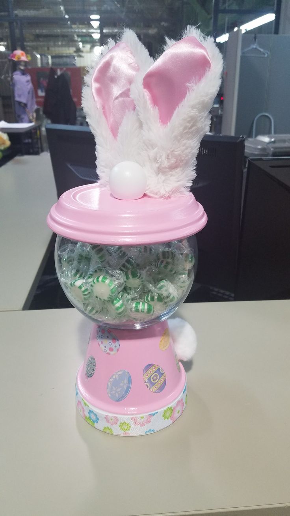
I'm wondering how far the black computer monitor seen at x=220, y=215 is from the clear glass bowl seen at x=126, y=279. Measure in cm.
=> 44.5
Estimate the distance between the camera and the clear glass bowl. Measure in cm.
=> 46.1
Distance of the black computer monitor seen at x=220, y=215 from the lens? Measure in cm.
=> 86.7
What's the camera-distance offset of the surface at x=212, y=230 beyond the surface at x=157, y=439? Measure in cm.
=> 39.2
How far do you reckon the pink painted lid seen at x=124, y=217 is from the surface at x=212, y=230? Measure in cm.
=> 48.8
